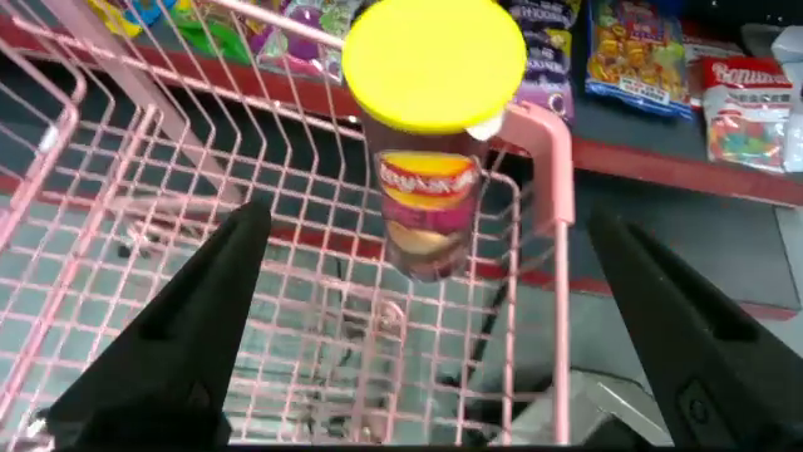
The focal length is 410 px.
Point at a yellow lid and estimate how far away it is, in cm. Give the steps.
Position in the image: (433, 50)
Opposite edges: (343, 67), (525, 67)
Size in the image = 525 - 343 = 182 px
Physical size ≈ 7.0 cm
Distance from the camera = focal length × physical size / size in the image = 410 × 7.0 / 182 = 15.8 cm
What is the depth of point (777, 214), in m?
1.070
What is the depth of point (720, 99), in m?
0.578
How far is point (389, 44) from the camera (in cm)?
16.0
